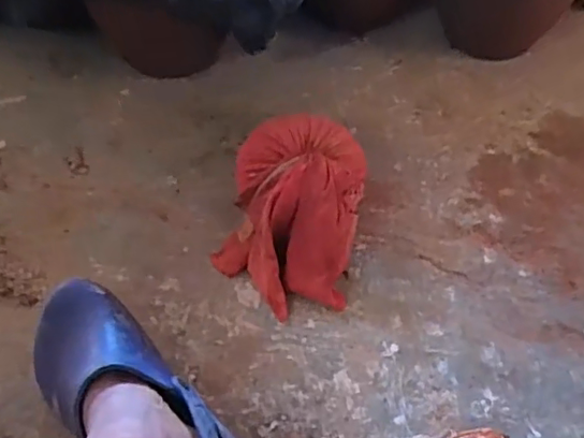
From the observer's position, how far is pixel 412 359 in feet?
2.17

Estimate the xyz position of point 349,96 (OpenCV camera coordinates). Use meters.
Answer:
(0.090, -0.192, 0.966)

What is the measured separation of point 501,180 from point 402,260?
207mm

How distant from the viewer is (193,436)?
512mm

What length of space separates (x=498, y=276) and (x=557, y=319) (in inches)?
3.16

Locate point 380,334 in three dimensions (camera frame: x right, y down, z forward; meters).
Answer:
(0.098, 0.128, 0.683)

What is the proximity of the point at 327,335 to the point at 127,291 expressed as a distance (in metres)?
0.23

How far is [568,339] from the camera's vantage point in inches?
27.14

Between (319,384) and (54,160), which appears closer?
(319,384)

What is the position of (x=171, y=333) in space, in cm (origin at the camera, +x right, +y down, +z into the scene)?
(-13.1, 12.4, 66.9)

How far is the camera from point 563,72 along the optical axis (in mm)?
1051

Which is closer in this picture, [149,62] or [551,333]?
[551,333]

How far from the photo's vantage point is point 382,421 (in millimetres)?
611

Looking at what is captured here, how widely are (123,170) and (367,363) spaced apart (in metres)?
0.42

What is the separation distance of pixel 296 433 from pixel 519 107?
25.23 inches

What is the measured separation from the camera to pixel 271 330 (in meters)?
0.67

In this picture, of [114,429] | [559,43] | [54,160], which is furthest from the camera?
[559,43]

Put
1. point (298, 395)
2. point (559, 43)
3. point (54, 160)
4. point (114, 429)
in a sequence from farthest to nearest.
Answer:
point (559, 43) > point (54, 160) > point (298, 395) > point (114, 429)

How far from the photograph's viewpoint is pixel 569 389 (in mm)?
645

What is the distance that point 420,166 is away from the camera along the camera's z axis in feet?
2.82

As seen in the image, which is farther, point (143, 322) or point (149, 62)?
point (149, 62)

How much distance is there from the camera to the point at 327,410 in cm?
61.7

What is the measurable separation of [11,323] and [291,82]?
0.56 meters
